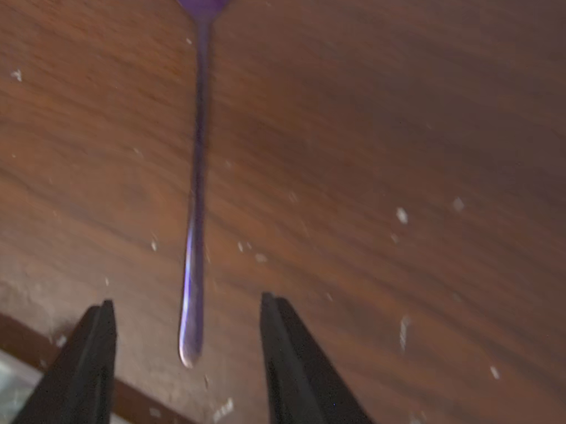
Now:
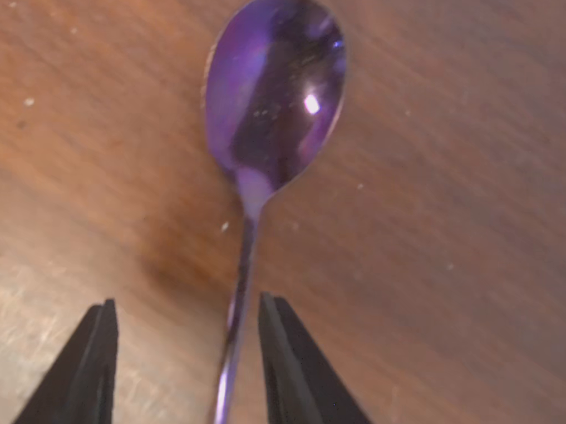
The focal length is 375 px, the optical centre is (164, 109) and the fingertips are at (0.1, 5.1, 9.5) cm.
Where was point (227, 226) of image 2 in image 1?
[190, 41]
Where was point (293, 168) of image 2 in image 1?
out of view
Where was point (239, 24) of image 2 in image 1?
out of view
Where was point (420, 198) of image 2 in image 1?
[306, 6]
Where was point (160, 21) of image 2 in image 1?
out of view
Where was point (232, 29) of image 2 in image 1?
out of view
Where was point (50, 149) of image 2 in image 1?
[77, 13]
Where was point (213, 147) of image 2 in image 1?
out of view
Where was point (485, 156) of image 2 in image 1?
out of view
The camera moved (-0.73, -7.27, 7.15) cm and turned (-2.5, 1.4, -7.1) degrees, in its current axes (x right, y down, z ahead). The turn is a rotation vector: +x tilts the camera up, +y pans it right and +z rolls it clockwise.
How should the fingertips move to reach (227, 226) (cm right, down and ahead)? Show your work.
In image 1: (190, 41)
Lens distortion: small
Without the rotation = (190, 41) rotated by (2.5, -1.4, 7.1) degrees = (190, 27)
Disparity in y = 27 − 226 = -199 px
Pixels from centre = 27 − 109 = -82 px
Depth = (focal length × move down − pixels from centre × move ahead) ÷ disparity = (375 × (-7.27) − (-82) × 7.15) ÷ (-199) = (-2726.25 − (-586.3)) ÷ (-199) = -2139.95 ÷ (-199) = 10.8 cm
Right of the camera ≈ 1.8 cm
Down from the camera ≈ 3.1 cm
From the fingertips = (right, down, depth) − fingertips = (1.8, 3.1, 10.8) − (0.1, 5.1, 9.5) = (1.7, -2.0, 1.3) cm
Between the fingers? no
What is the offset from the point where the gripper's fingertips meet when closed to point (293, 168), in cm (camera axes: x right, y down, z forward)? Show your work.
In image 1: out of view, so can't triangulate
Depth ≈ 10.8 cm
Right of the camera = (x − centre x) × depth ÷ focal length = (293 − 164) × 10.8 ÷ 375 = 3.7 cm
Down from the camera = (y − centre y) × depth ÷ focal length = (168 − 109) × 10.8 ÷ 375 = 1.7 cm
From the fingertips = (right, down, depth) − fingertips = (3.7, 1.7, 10.8) − (0.1, 5.1, 9.5) = (3.6, -3.4, 1.3) cm
Between the fingers? no
